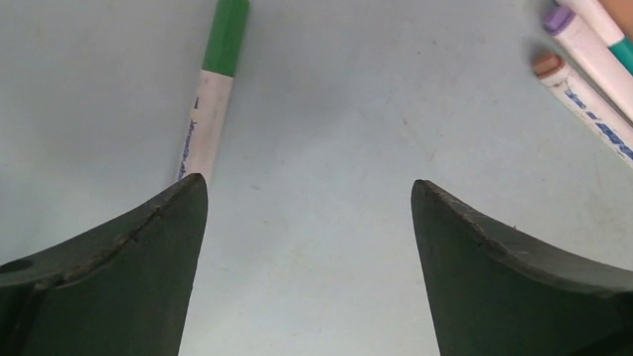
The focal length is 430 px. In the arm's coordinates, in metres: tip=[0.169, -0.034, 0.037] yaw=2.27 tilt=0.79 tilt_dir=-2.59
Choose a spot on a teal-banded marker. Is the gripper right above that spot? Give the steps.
Teal-banded marker: at (208, 113)
Going straight down, the gripper lands at: (296, 175)
Offset right in the image ≈ -0.036 m
Offset up in the image ≈ 0.026 m
Image right, in the arm's axes = (cos(yaw), sin(yaw)) = (cos(2.27), sin(2.27)) = (-0.644, 0.765)
Image up, in the arm's axes = (-sin(yaw), cos(yaw)) = (-0.765, -0.644)
Move = offset right × image right + offset up × image up = -0.036 × (-0.644, 0.765) + 0.026 × (-0.765, -0.644) = (0.003, -0.044) m
Target = tip + move = (0.169, -0.034) + (0.003, -0.044) = (0.172, -0.078) m
Length of the move = √(0.003² + (-0.044)²) = 0.044 m
Lined up (within 0.02 m)? 0.044 ≥ 0.02, so no
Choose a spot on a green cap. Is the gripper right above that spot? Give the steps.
Green cap: at (234, 5)
Going straight down, the gripper lands at: (296, 175)
Offset right in the image ≈ -0.024 m
Offset up in the image ≈ 0.067 m
Image right, in the arm's axes = (cos(yaw), sin(yaw)) = (cos(2.27), sin(2.27)) = (-0.644, 0.765)
Image up, in the arm's axes = (-sin(yaw), cos(yaw)) = (-0.765, -0.644)
Move = offset right × image right + offset up × image up = -0.024 × (-0.644, 0.765) + 0.067 × (-0.765, -0.644) = (-0.036, -0.062) m
Target = tip + move = (0.169, -0.034) + (-0.036, -0.062) = (0.133, -0.096) m
Length of the move = √((-0.036)² + (-0.062)²) = 0.072 m
Lined up (within 0.02 m)? 0.072 ≥ 0.02, so no
